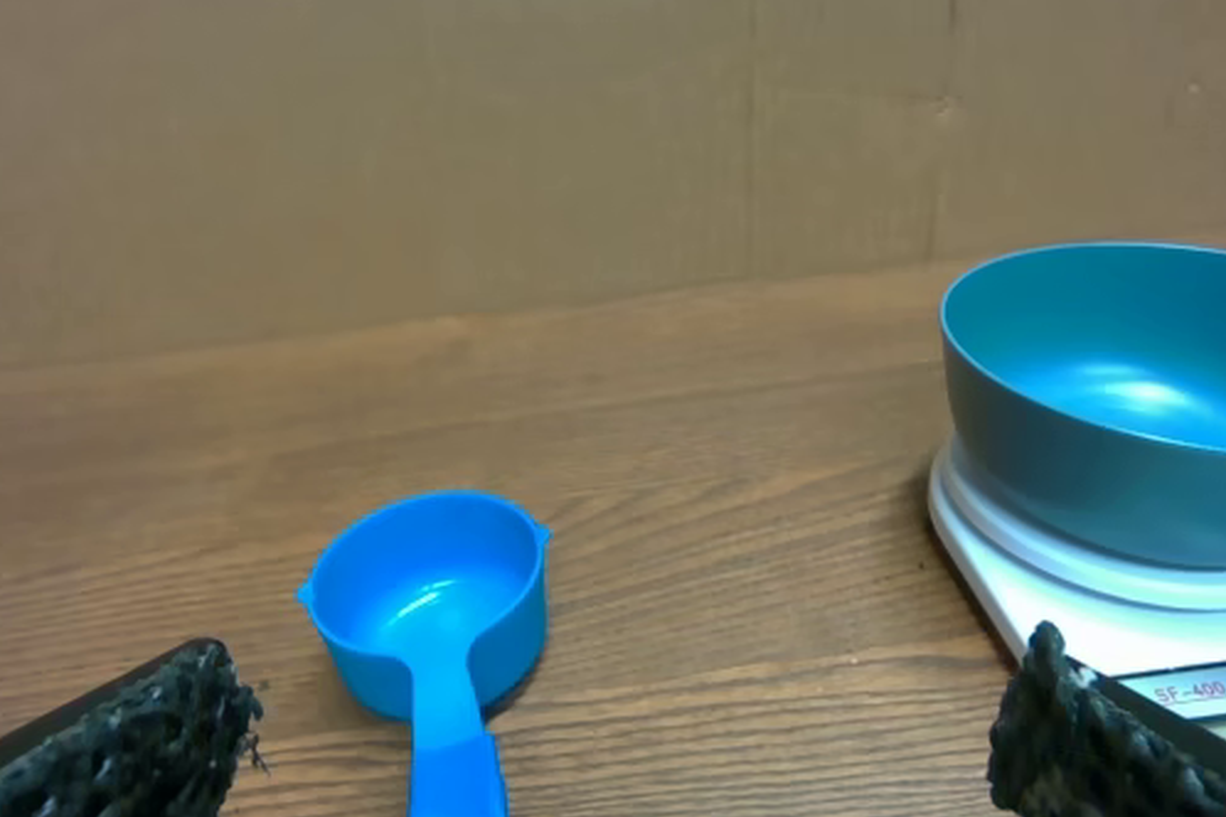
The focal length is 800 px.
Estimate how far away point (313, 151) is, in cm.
54.0
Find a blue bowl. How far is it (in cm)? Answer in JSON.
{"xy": [1182, 380], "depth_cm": 35.3}
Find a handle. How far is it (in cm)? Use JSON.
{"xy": [454, 791], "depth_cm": 21.3}
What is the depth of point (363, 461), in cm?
44.1
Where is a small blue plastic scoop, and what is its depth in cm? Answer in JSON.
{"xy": [422, 594], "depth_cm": 33.0}
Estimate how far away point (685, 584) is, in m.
0.341
